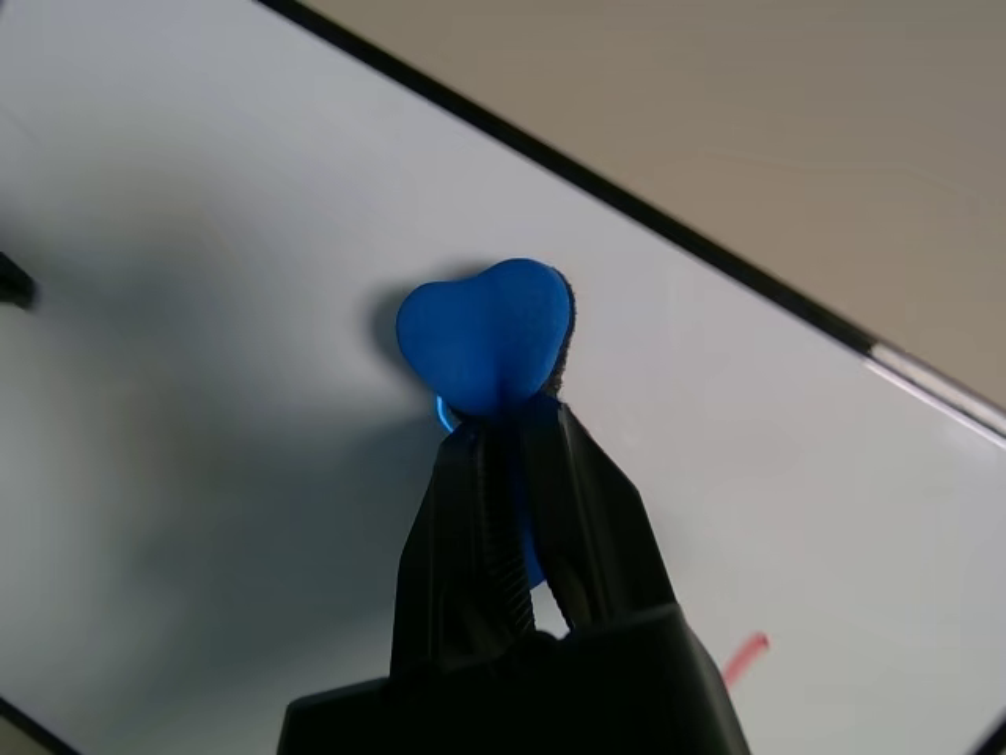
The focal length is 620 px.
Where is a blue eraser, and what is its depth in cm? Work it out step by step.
Pixel: (480, 331)
Endpoints: (411, 368), (574, 311)
Size in the image = √((574 - 411)² + (368 - 311)²) = 173 px
Real size ≈ 3.8 cm
Distance from the camera = focal length · real size / size in the image = 620 · 3.8 / 173 = 13.6 cm
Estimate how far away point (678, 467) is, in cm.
17.7
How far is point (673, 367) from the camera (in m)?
0.175
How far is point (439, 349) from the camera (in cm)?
13.7
